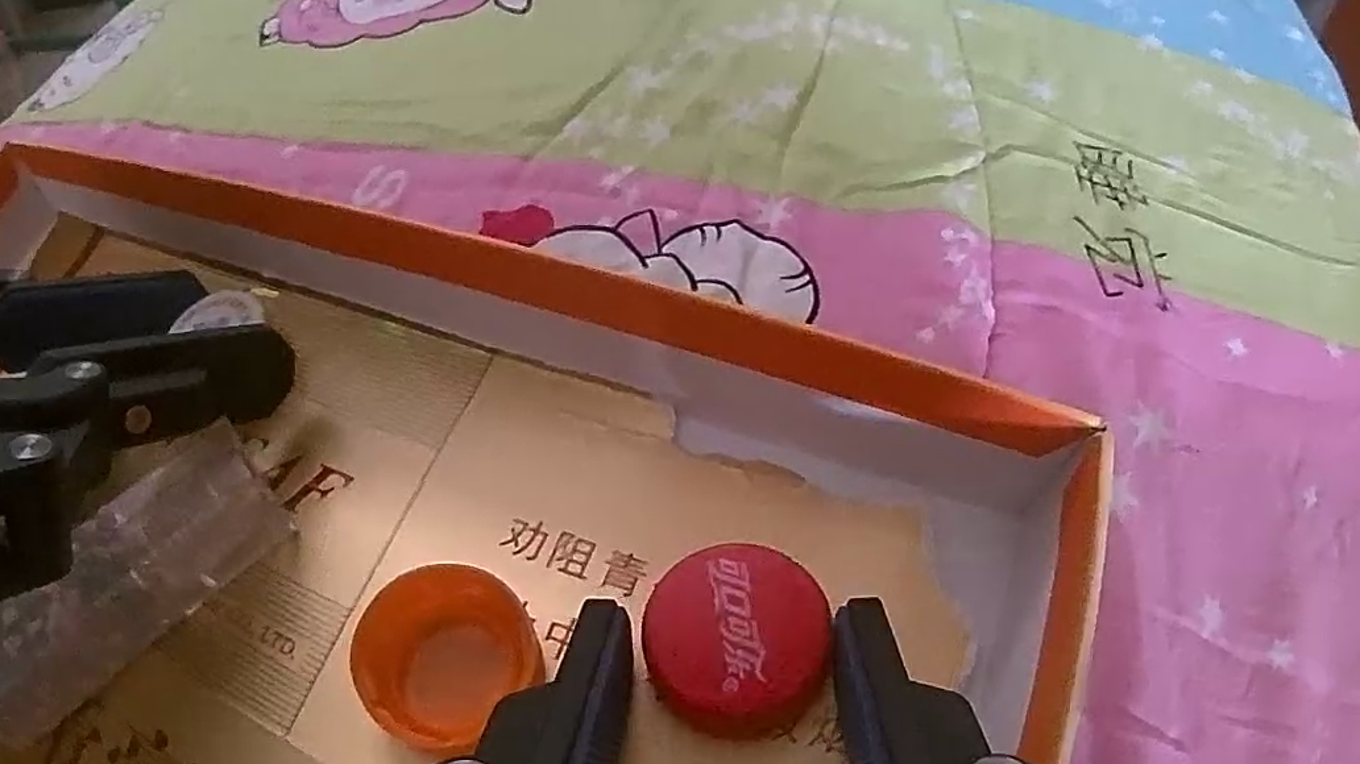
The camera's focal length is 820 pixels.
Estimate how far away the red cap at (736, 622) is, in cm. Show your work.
True size ≈ 3.0 cm
Edge pixels: (731, 739), (740, 543)
Apparent size = √((740 − 731)² + (739 − 543)²) = 196 px
Depth = focal length × true size ÷ apparent size = 820 × 3.0 ÷ 196 = 12.6 cm
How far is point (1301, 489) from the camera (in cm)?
15.1
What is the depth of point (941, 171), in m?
0.196
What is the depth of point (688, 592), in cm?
12.2
